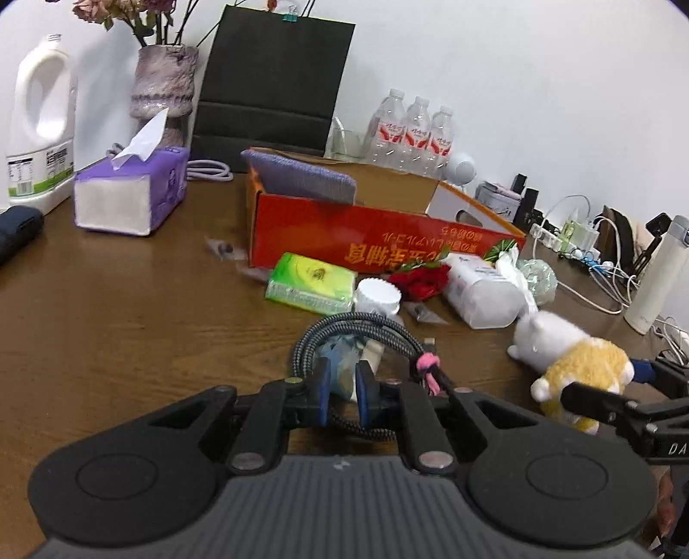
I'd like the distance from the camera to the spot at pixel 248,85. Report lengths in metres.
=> 0.474 metres.
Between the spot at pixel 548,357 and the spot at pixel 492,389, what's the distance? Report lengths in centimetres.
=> 5.6 centimetres.
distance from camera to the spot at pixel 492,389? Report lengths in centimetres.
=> 21.8 centimetres.
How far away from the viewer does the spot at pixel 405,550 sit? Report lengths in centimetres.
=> 3.6 centimetres.
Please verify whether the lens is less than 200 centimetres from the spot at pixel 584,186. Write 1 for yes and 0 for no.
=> 1
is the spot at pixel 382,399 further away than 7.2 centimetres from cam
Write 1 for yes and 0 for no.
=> 1
